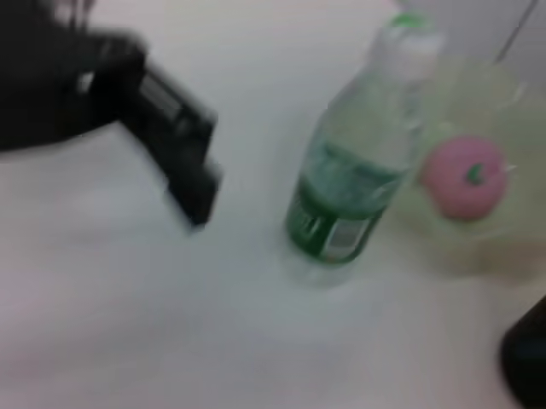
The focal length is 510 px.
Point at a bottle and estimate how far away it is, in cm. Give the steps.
Pixel: (357, 164)
Opposite edges: (325, 113), (411, 162)
Size in the image = sqrt((411 - 325)^2 + (162 - 113)^2) = 99 px
Physical size: about 5.6 cm
Depth = focal length * physical size / size in the image = 510 * 5.6 / 99 = 28.8 cm
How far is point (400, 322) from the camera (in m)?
0.36
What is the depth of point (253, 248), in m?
0.37
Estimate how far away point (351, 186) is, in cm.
29.1
